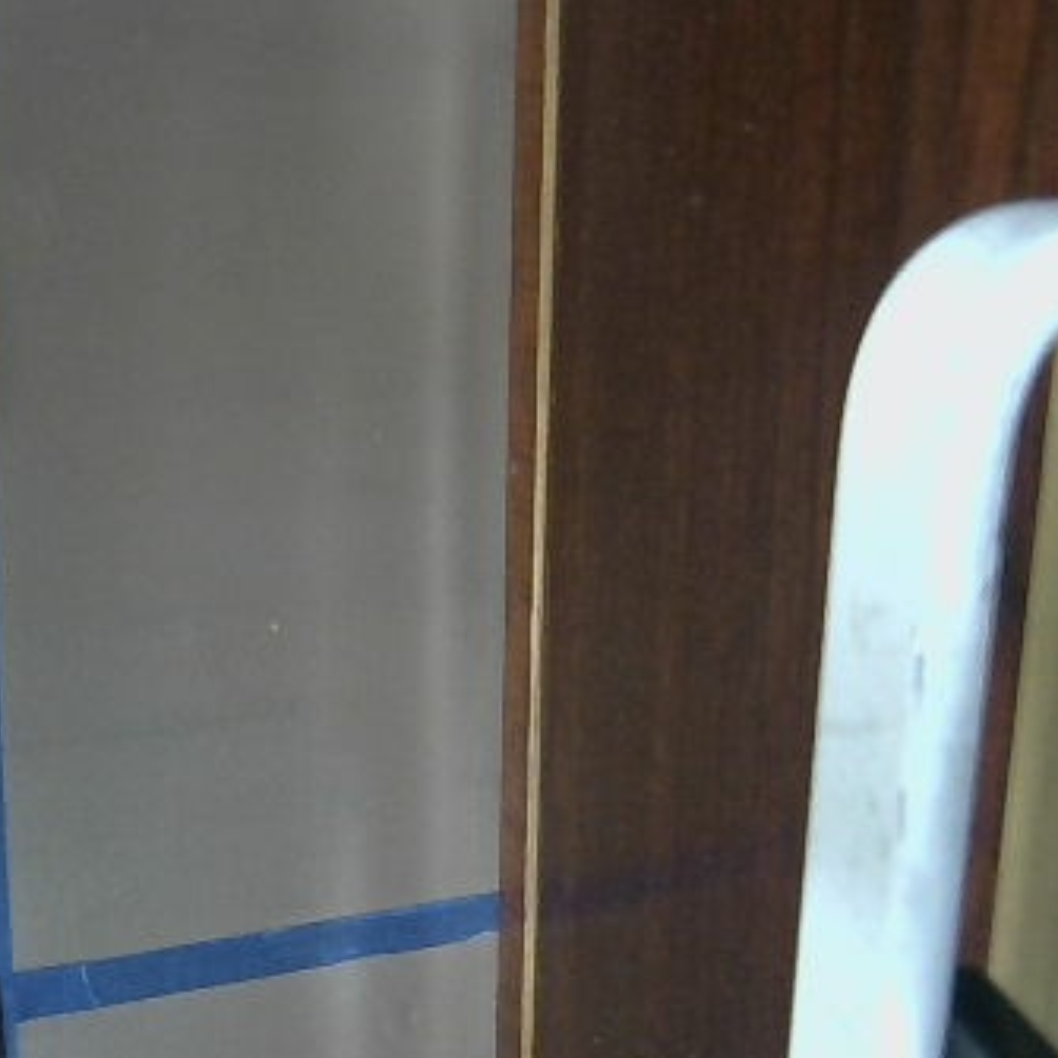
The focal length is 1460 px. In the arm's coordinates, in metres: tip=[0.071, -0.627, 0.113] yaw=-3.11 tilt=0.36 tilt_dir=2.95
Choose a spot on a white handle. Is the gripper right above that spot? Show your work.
White handle: at (889, 661)
Spot straight below the gripper: (172, 677)
Error right in the picture: about 0.029 m
Error up in the picture: about 0.045 m
Picture right, in the arm's axes = (cos(yaw), sin(yaw)) = (cos(-3.11), sin(-3.11)) = (-1.000, -0.032)
Picture up, in the arm's axes = (-sin(yaw), cos(yaw)) = (0.032, -1.000)
Move = error right * picture right + error up * picture up = 0.029 * (-1.000, -0.032) + 0.045 * (0.032, -1.000) = (-0.028, -0.046) m
Target = tip + move = (0.071, -0.627) + (-0.028, -0.046) = (0.043, -0.673) m
Distance to move = sqrt((-0.028)^2 + (-0.046)^2) = 0.054 m
Lined up (within 0.02 m)? 0.054 >= 0.02, so no
